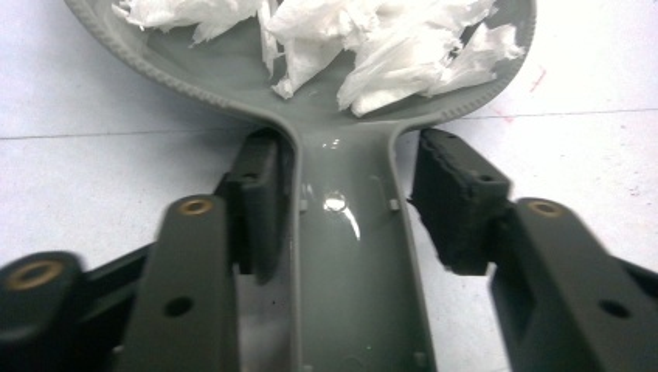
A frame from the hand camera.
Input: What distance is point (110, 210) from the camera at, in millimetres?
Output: 102 millimetres
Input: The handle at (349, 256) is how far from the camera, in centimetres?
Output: 8 centimetres
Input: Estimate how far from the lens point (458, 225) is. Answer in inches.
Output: 3 inches
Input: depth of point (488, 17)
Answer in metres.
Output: 0.12 metres
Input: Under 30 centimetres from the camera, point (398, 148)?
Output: yep
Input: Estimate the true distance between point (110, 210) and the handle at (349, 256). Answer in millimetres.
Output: 75 millimetres
